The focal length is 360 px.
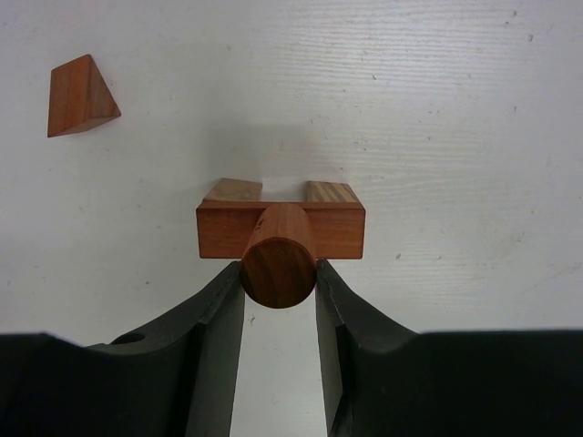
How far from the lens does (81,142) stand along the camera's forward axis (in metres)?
0.249

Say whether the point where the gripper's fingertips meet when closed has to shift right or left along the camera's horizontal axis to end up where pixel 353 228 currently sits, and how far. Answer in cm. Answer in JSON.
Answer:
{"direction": "right", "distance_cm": 3.8}

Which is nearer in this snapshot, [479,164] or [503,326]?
[479,164]

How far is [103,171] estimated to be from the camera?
255 millimetres

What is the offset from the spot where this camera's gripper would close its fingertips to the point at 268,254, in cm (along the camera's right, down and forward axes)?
(-0.4, -0.7, -1.7)

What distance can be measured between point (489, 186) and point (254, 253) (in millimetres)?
208

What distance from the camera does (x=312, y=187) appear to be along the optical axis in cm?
24.6

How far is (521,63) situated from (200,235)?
0.768 feet

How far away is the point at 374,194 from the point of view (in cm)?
26.3

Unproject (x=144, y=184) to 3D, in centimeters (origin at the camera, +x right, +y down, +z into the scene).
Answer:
(-10.8, -2.6, 25.9)

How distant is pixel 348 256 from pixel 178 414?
0.143m

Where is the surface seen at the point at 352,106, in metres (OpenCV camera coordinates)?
(0.040, -0.077, 0.244)

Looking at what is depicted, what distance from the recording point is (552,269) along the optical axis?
0.932 feet

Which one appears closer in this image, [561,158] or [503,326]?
[561,158]

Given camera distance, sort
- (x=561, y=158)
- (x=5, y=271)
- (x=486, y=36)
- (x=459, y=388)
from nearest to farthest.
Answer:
(x=459, y=388), (x=486, y=36), (x=561, y=158), (x=5, y=271)

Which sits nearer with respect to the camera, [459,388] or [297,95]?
[459,388]

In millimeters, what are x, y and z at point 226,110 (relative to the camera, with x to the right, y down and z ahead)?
(-45, -75, 243)

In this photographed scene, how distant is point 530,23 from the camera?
22.8 centimetres

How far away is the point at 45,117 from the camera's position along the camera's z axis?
24.3 centimetres

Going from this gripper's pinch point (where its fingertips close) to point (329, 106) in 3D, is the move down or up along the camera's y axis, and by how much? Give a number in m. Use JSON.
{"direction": "up", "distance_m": 0.097}

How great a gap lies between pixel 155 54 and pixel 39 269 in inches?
7.42

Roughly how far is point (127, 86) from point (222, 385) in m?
0.213

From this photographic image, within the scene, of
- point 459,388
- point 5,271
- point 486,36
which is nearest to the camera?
point 459,388

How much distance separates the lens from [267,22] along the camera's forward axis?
0.227 metres

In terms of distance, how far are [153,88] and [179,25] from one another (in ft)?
0.142

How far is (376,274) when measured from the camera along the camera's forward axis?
284 mm

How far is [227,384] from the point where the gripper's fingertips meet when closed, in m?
0.053
